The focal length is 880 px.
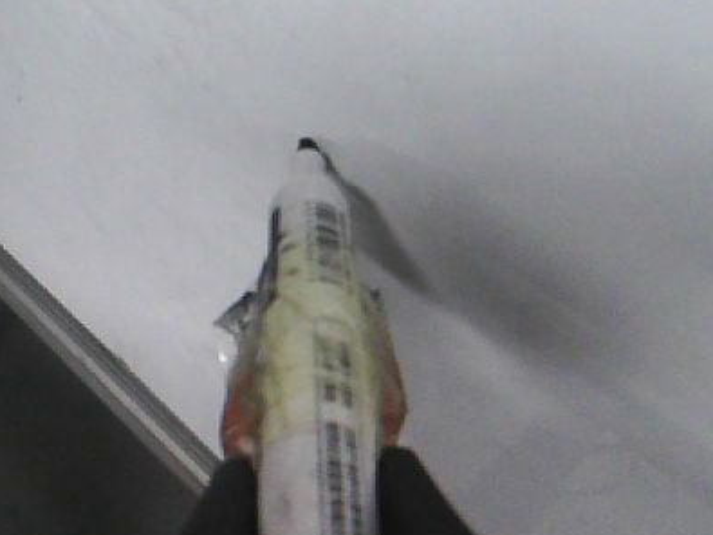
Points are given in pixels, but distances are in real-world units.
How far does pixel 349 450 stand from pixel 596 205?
0.060 meters

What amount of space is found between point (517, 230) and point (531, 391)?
0.033 m

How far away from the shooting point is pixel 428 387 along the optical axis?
0.185 metres

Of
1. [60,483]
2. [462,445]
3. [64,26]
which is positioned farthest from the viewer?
[60,483]

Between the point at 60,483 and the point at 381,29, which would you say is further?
the point at 60,483

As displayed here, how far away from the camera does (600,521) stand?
16.8cm

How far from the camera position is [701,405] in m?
0.142

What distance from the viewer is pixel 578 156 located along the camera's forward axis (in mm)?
138

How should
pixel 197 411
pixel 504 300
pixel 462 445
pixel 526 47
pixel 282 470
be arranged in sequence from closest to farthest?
pixel 282 470 → pixel 526 47 → pixel 504 300 → pixel 462 445 → pixel 197 411

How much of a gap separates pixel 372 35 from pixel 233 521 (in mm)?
91

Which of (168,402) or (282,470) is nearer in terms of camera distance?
(282,470)

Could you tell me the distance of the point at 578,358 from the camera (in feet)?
0.506

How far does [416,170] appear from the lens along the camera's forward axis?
6.31 inches

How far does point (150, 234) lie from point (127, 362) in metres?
0.062

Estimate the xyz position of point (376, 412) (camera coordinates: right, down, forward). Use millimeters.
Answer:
(3, 19, 115)

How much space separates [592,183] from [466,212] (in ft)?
0.083

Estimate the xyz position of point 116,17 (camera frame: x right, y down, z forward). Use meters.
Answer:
(-0.054, -0.056, 0.199)

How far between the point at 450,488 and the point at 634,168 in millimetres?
91

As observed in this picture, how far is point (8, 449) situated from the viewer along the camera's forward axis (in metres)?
1.185

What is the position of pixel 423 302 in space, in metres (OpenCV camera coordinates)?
(0.013, 0.007, 0.174)

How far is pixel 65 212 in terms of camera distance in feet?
0.832

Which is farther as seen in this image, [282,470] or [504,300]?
[504,300]

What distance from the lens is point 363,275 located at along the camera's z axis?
0.183m
